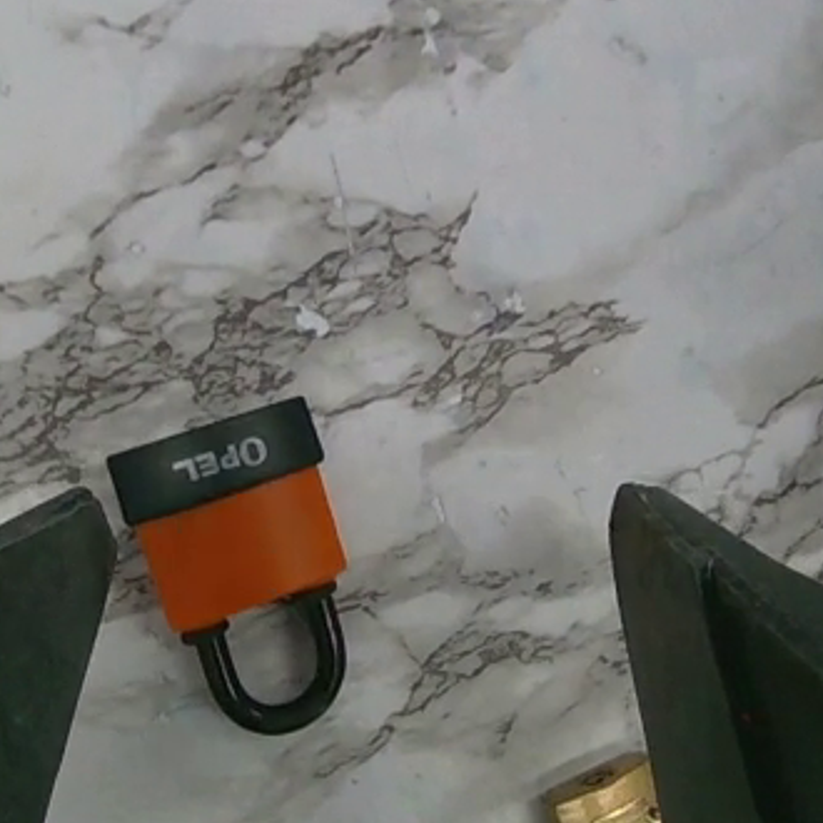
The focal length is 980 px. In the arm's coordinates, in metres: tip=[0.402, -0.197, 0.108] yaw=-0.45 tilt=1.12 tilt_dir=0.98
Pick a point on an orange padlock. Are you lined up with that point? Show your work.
Orange padlock: pixel (223, 500)
Going straight down, the gripper lands at: (282, 540)
Error right in the picture ≈ -0.013 m
Error up in the picture ≈ 0.008 m
Picture right, in the arm's axes = (cos(yaw), sin(yaw)) = (cos(-0.45), sin(-0.45)) = (0.900, -0.435)
Picture up, in the arm's axes = (-sin(yaw), cos(yaw)) = (0.435, 0.900)
Move = error right × picture right + error up × picture up = -0.013 × (0.900, -0.435) + 0.008 × (0.435, 0.900) = (-0.008, 0.013) m
New position = tip + move = (0.402, -0.197) + (-0.008, 0.013) = (0.394, -0.184) m
Length of the move = √((-0.008)² + 0.013²) = 0.015 m
Lined up (within 0.02 m)? 0.015 < 0.02, so yes
